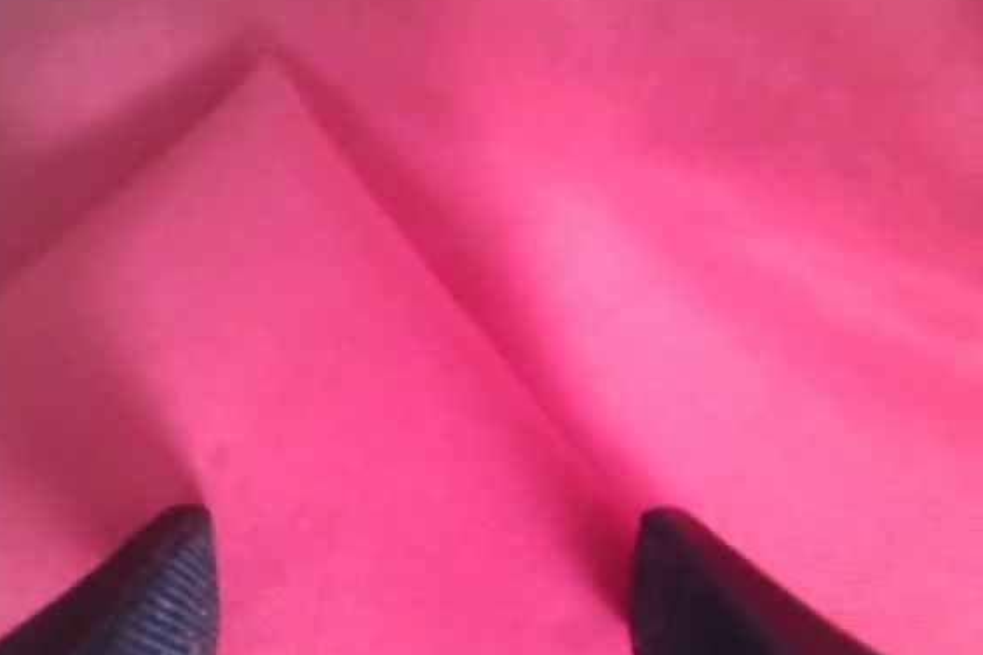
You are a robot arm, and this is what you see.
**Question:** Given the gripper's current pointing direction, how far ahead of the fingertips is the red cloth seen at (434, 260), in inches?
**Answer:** 1.2

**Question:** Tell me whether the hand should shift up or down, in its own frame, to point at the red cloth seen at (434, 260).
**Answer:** up

